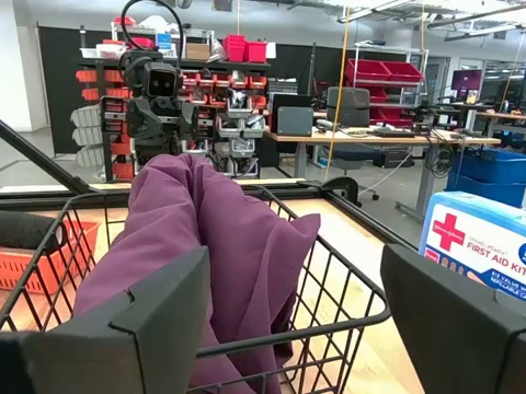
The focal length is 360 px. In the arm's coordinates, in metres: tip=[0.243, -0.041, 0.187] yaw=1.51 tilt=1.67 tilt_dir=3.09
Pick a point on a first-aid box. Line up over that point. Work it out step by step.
First-aid box: at (517, 252)
Where the gripper would land: below the image
Gap right in the image ~ 0.224 m
Gap up in the image ~ 0.194 m
Image right, in the arm's axes = (cos(yaw), sin(yaw)) = (cos(1.51), sin(1.51)) = (0.061, 0.998)
Image up, in the arm's axes = (-sin(yaw), cos(yaw)) = (-0.998, 0.061)
Move = gap right * image right + gap up * image up = 0.224 * (0.061, 0.998) + 0.194 * (-0.998, 0.061) = (-0.180, 0.235) m
Target = tip + move = (0.243, -0.041) + (-0.180, 0.235) = (0.063, 0.194) m
Length of the move = sqrt((-0.180)**2 + 0.235**2) = 0.296 m
Already lined up (within 0.02 m)? 0.296 >= 0.02, so no
